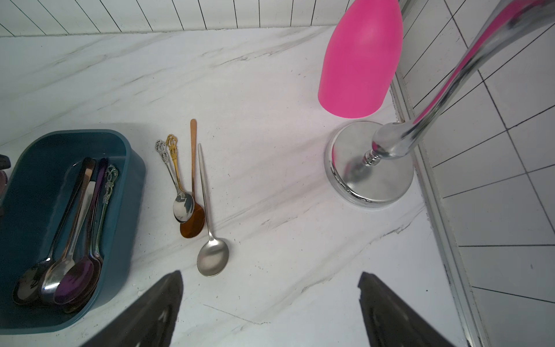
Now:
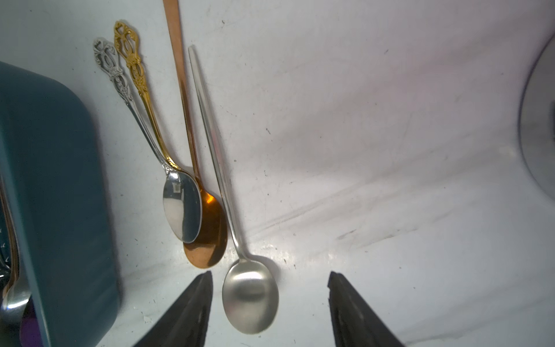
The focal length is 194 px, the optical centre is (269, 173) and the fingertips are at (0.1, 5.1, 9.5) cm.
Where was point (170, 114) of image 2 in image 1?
[184, 168]
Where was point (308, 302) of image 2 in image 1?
[246, 265]
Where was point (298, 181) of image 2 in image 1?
[241, 196]
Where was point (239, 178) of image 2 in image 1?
[214, 196]
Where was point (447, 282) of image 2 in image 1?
[316, 245]
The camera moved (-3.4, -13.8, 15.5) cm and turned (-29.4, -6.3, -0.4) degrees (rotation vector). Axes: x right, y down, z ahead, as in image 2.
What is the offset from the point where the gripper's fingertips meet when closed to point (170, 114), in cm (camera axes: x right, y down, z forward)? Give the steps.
Same point in image 1: (184, 168)
Lens distortion: small
With the camera's turn undone = (184, 168) rotated by (29.4, 6.3, 0.4) degrees = (198, 59)
Shift in y = 59 - 114 = -55 px
Pixels from centre = 59 - 173 = -114 px
Depth = (focal length · move down - pixels from centre · move ahead) / shift = (194 · (-13.8) - (-114) · 15.5) / (-55) = (-2677.2 - (-1767)) / (-55) = -910.2 / (-55) = 16.5 cm
Right of the camera ≈ -8.5 cm
Down from the camera ≈ -4.7 cm
Offset = (right, down, depth) - fingertips = (-8.5, -4.7, 16.5) - (0.1, 5.1, 9.5) = (-8.6, -9.8, 7.0) cm
Between the fingers? no
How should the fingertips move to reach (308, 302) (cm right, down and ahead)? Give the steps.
Same point in image 1: (246, 265)
Lens distortion: small
With the camera's turn undone = (246, 265) rotated by (29.4, 6.3, 0.4) degrees = (269, 159)
Shift in y = 159 - 302 = -143 px
Pixels from centre = 159 - 173 = -14 px
Depth = (focal length · move down - pixels from centre · move ahead) / shift = (194 · (-13.8) - (-14) · 15.5) / (-143) = (-2677.2 - (-217)) / (-143) = -2460.2 / (-143) = 17.2 cm
Right of the camera ≈ 3.4 cm
Down from the camera ≈ 10.7 cm
Offset = (right, down, depth) - fingertips = (3.4, 10.7, 17.2) - (0.1, 5.1, 9.5) = (3.3, 5.6, 7.7) cm
Between the fingers? no
